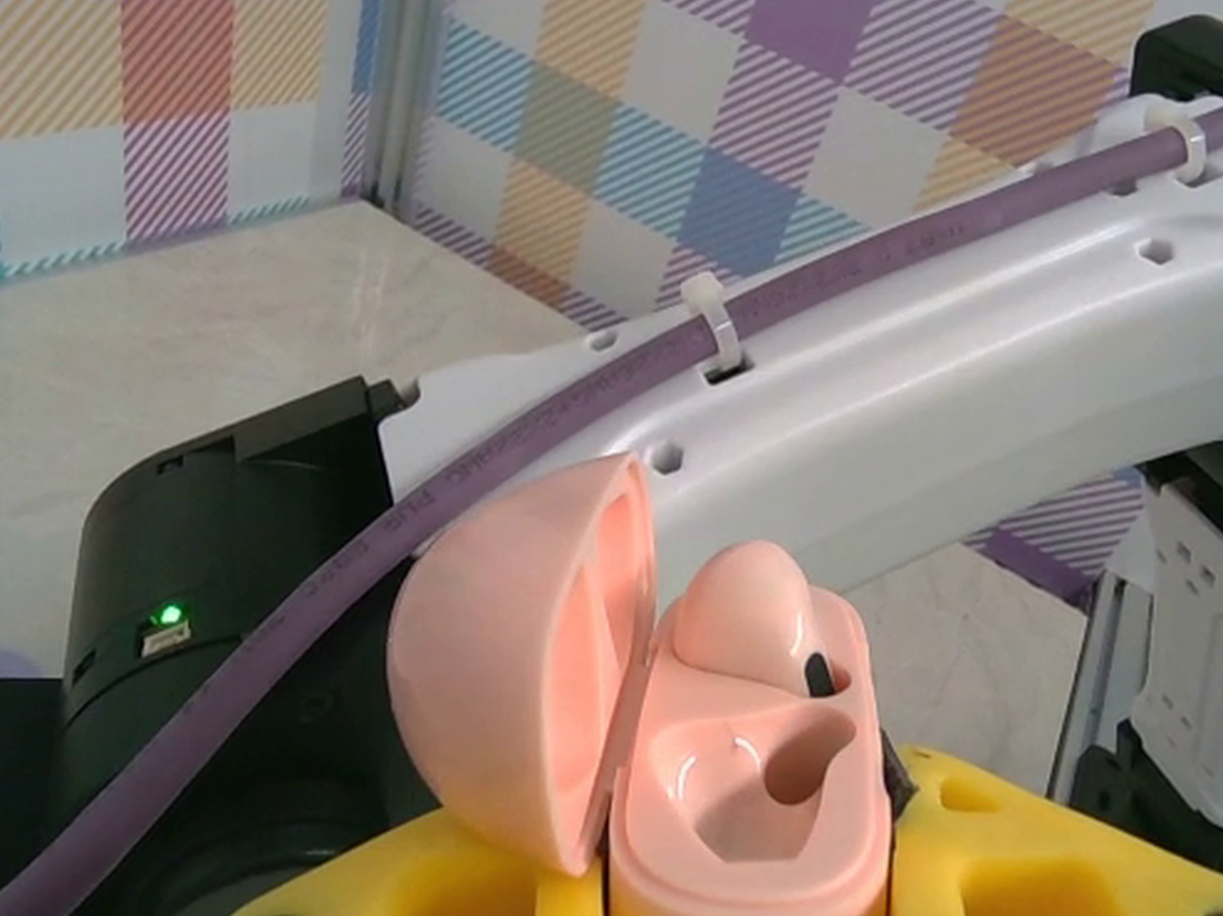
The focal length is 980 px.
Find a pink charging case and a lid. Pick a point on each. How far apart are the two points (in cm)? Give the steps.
Pink charging case: pixel (545, 711), depth ~ 6.2 cm
Lid: pixel (523, 615), depth ~ 6.4 cm
Difference across the image ~ 0.6 cm
Depth difference = 6.4 - 6.2 = 0.2 cm
Total distance = sqrt(difference across the image**2 + depth difference**2) = sqrt(0.6**2 + 0.2**2) = 0.6 cm
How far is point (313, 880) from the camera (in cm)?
6.5
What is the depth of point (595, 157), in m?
0.840
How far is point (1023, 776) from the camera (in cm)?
56.5
